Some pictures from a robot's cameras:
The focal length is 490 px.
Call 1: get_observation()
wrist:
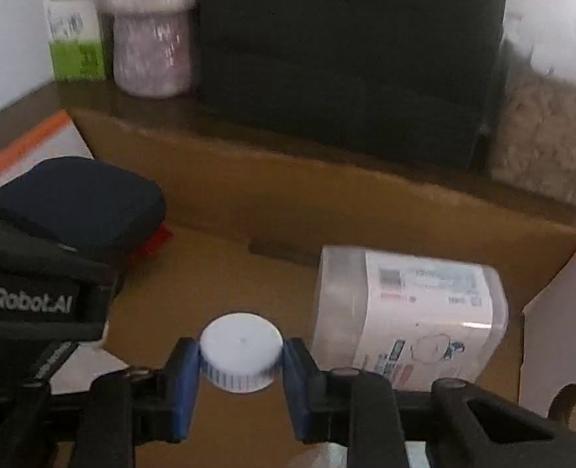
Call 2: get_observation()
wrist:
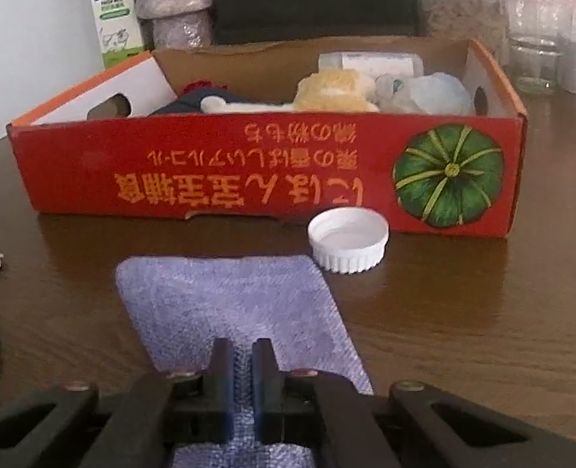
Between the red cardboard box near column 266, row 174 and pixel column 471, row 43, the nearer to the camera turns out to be the red cardboard box near column 266, row 174.
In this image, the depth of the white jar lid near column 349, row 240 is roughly 245 mm.
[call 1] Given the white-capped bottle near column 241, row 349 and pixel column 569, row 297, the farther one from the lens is pixel column 569, row 297.
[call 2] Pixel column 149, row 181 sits 289 mm from the camera.
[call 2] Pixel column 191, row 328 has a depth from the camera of 168 mm.
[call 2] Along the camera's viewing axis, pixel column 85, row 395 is 80 mm out.
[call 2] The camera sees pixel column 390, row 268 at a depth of 243 mm.
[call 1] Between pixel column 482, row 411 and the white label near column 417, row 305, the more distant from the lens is the white label near column 417, row 305.
